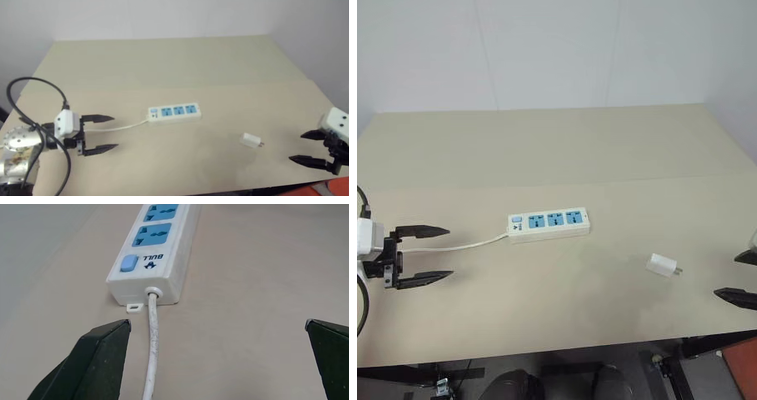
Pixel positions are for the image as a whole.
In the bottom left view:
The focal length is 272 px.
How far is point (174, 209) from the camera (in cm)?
27.1
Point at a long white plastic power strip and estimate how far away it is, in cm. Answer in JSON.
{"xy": [156, 240], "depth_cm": 24.3}
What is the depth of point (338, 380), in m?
0.082
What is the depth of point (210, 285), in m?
0.241
